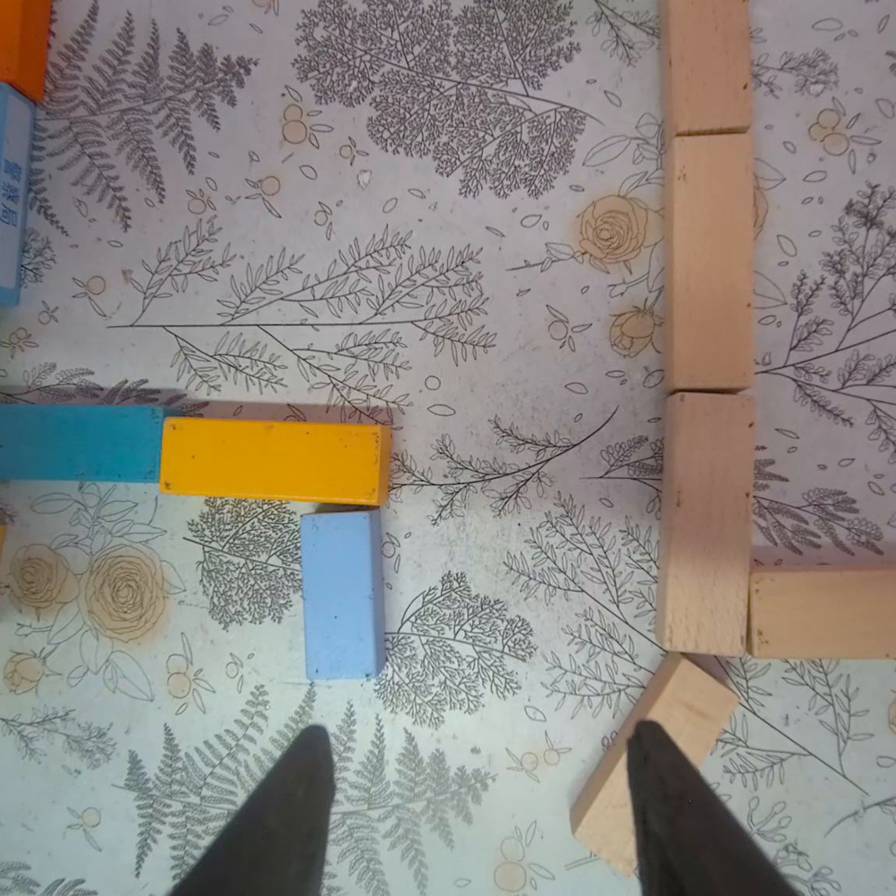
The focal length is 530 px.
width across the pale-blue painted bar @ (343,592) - 3.2 cm
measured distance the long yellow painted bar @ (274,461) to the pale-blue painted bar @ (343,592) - 5.6 cm
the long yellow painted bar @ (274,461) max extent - 9.4 cm
